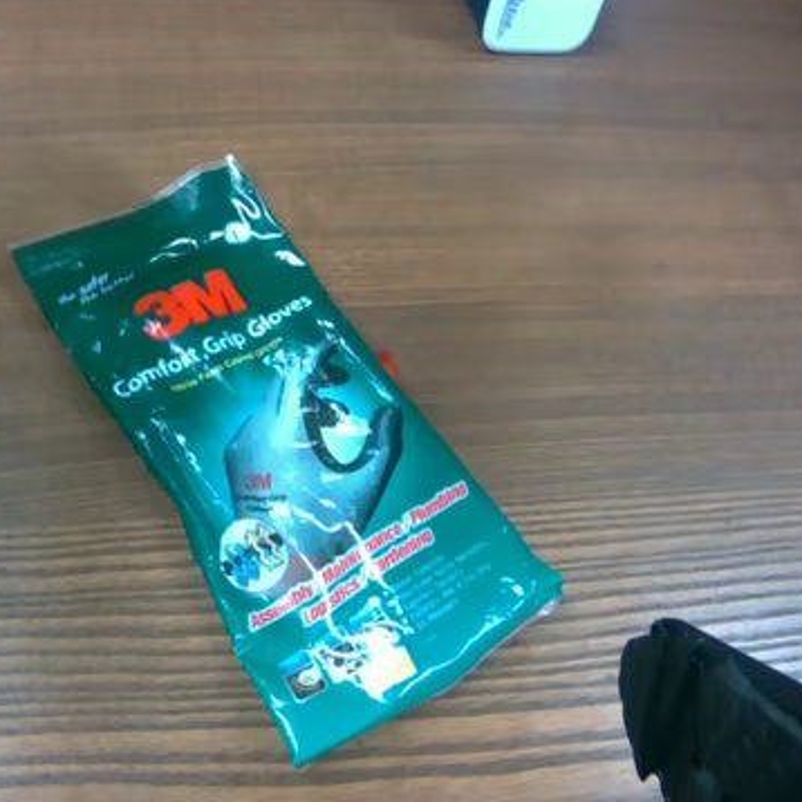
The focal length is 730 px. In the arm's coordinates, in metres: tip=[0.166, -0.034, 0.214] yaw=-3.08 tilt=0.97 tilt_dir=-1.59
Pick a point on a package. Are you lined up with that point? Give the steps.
Package: pixel (375, 576)
Spot straight below the gripper: (224, 759)
Offset right in the image ≈ 0.060 m
Offset up in the image ≈ 0.070 m
Image right, in the arm's axes = (cos(yaw), sin(yaw)) = (cos(-3.08), sin(-3.08)) = (-0.998, -0.062)
Image up, in the arm's axes = (-sin(yaw), cos(yaw)) = (0.062, -0.998)
Move = offset right * image right + offset up * image up = 0.060 * (-0.998, -0.062) + 0.070 * (0.062, -0.998) = (-0.056, -0.074) m
Goal = tip + move = (0.166, -0.034) + (-0.056, -0.074) = (0.110, -0.108) m
Length of the move = sqrt((-0.056)^2 + (-0.074)^2) = 0.093 m
Lined up (within 0.02 m)? 0.093 >= 0.02, so no
